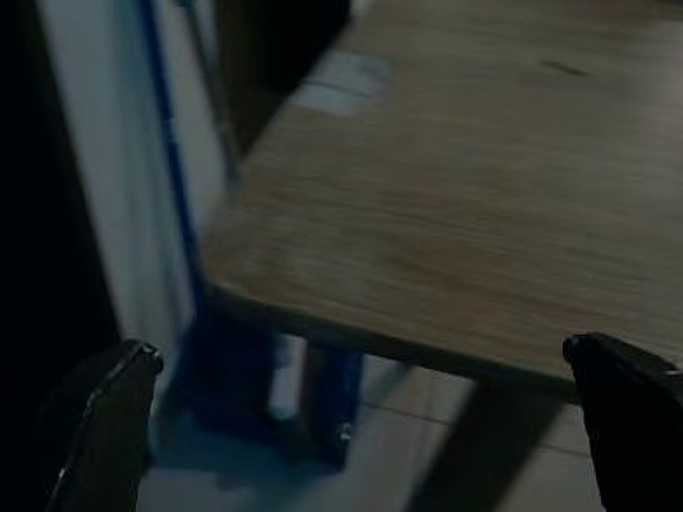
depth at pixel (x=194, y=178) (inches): 37.6
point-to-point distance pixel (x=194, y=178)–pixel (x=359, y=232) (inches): 30.1
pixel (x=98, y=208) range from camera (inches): 29.1
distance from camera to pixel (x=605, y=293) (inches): 8.1
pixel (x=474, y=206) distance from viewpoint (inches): 9.3
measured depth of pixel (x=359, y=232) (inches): 8.8
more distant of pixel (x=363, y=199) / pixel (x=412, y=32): pixel (x=412, y=32)
